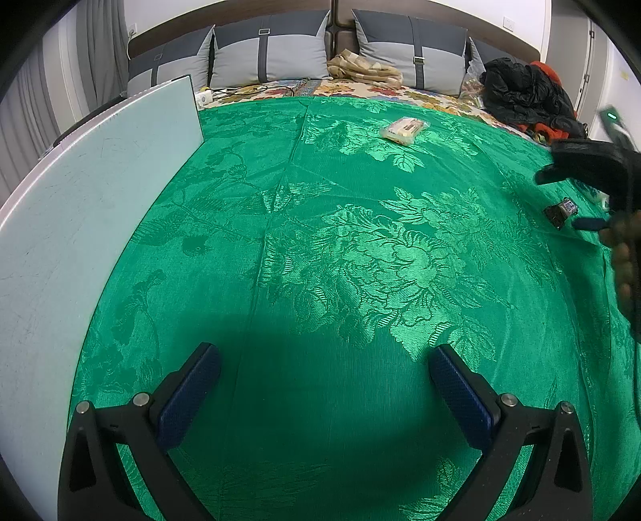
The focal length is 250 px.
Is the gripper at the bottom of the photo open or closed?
The gripper is open.
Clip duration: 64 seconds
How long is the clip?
64 seconds
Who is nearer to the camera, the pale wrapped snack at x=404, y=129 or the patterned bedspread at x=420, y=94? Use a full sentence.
When the pale wrapped snack at x=404, y=129 and the patterned bedspread at x=420, y=94 are compared by distance to the camera, the closer is the pale wrapped snack.
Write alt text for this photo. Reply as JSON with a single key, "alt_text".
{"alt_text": "A shiny green floral cloth spread over a bed, with grey cushions at the head and two dark gripper jaws in the foreground."}
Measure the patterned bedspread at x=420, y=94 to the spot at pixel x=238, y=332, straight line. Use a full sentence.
The patterned bedspread at x=420, y=94 and the spot at pixel x=238, y=332 are 1.102 metres apart.
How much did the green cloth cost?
Can't tell from the photo.
